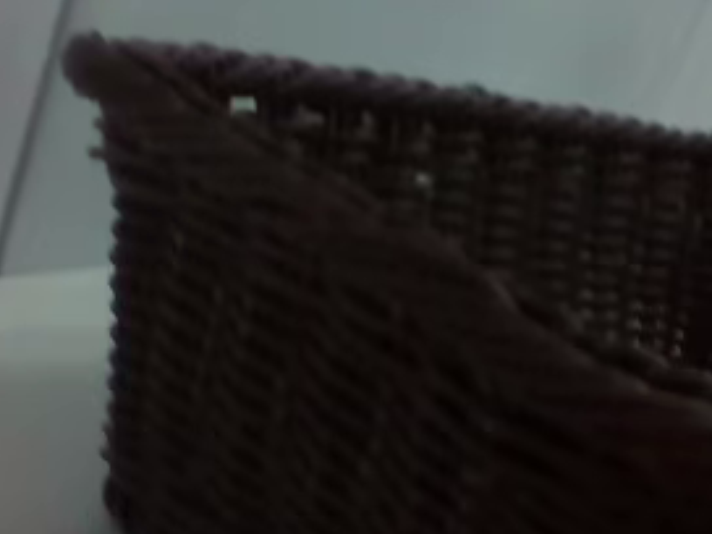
**Question:** Which is at less depth: the spot at (56,176) or the spot at (336,304)?
**Answer:** the spot at (336,304)

**Question:** Need the closer of the spot at (291,74) and the spot at (396,362) to the camera.
**Answer:** the spot at (396,362)

**Question:** What is the true 3D distance from the spot at (56,176) to the spot at (396,362)?
**Answer:** 227 mm

**Question:** How do the spot at (315,320) and the spot at (587,425) compare, which is closer to the camera?
**Answer:** the spot at (587,425)

**Question:** Now find how far the spot at (315,320) is from the spot at (336,304).
**Answer:** 9 mm

**Question:** how far away is the spot at (587,425) from the spot at (291,74)
**Answer:** 171 mm

**Question:** Depth to the spot at (687,422), please.
**Answer:** 246 mm

